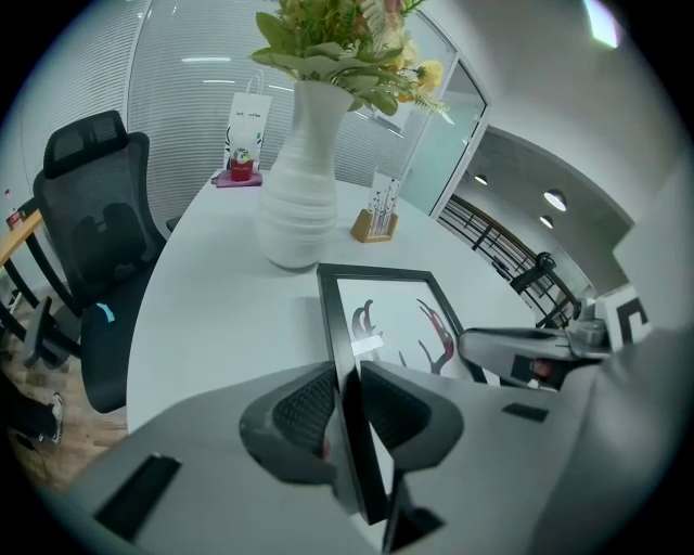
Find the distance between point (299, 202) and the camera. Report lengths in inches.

I'd estimate 6 inches.

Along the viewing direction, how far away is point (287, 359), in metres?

I'd say 0.13 metres.

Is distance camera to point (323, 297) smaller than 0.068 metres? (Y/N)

N

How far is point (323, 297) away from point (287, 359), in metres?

About 0.06 metres.

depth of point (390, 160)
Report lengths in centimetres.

That's 129 centimetres.

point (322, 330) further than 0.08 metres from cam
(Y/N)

Y

